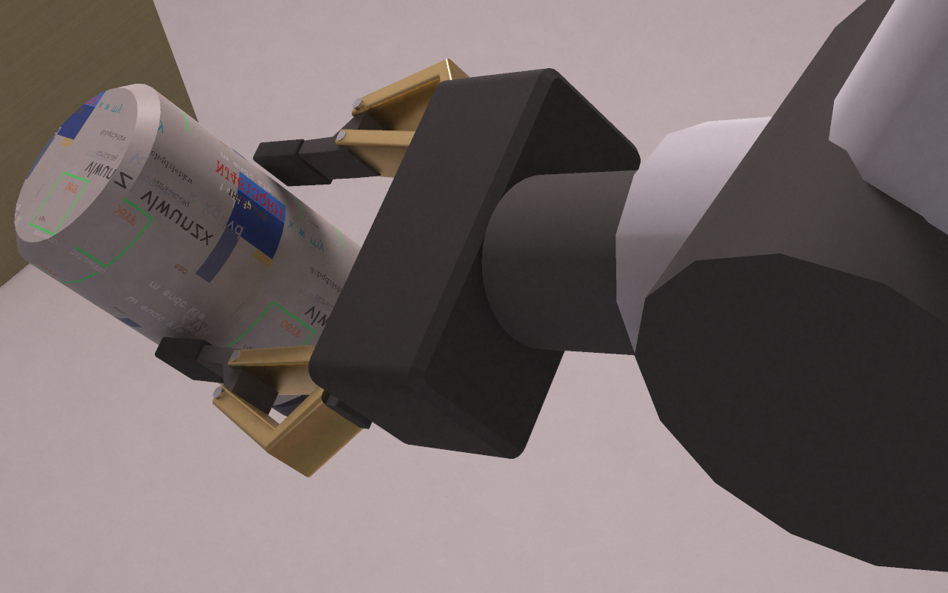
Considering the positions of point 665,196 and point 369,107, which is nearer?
point 665,196

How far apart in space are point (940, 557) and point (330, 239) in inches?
12.87

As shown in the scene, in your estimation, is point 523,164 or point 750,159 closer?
point 750,159

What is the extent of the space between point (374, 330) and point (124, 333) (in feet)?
6.742

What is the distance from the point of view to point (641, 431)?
218.1cm

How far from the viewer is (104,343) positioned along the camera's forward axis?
248.6cm

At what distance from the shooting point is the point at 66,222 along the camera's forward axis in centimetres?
59.2

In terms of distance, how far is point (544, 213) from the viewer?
48.0 centimetres

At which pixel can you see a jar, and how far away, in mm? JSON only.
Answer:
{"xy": [178, 230], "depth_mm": 600}

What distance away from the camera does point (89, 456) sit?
7.616 ft

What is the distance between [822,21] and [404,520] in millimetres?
1203

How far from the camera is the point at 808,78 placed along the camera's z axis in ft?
1.387

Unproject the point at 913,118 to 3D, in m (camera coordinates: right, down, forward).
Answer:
(0.095, -0.038, 0.344)

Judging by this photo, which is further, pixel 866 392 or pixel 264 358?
pixel 264 358

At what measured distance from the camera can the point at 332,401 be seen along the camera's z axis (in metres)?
0.536

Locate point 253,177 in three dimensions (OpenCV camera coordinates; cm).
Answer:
(-8.7, -4.7, 63.3)

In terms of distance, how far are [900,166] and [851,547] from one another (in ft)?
0.367

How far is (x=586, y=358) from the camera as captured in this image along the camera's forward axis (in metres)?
2.292
